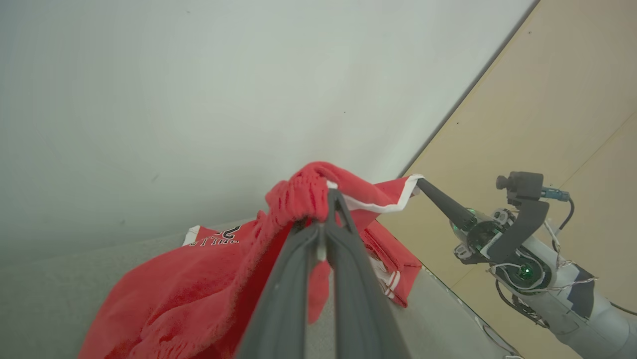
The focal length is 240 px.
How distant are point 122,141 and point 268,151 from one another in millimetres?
280

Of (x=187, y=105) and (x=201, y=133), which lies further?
(x=201, y=133)

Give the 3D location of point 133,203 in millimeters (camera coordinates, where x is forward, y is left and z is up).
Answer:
(389, 311, -22)

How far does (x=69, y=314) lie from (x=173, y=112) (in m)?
0.277

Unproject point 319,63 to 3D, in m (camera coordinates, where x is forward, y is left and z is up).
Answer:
(0.490, -0.001, 0.262)

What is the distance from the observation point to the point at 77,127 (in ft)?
0.910

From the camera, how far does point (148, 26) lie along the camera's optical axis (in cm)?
27.3

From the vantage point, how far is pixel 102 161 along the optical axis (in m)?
0.320

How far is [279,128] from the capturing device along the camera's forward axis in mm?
534

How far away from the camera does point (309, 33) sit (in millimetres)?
436

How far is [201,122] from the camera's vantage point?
1.298 ft

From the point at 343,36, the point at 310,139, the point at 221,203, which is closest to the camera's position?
the point at 343,36

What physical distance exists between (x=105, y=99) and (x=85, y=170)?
0.104 meters

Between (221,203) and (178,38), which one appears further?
(221,203)

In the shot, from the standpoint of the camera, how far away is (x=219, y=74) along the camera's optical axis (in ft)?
1.213

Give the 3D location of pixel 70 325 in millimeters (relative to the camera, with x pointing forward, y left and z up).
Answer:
(190, 215, -117)

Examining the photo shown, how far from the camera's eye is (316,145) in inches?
25.90

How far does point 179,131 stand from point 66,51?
6.32 inches

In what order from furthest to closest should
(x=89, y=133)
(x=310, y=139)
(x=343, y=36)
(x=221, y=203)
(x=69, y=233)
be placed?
1. (x=310, y=139)
2. (x=221, y=203)
3. (x=343, y=36)
4. (x=69, y=233)
5. (x=89, y=133)

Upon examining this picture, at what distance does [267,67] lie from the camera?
16.61 inches

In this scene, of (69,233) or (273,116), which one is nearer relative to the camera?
(69,233)

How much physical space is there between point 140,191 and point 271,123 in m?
0.270

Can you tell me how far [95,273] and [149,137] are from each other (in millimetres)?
200
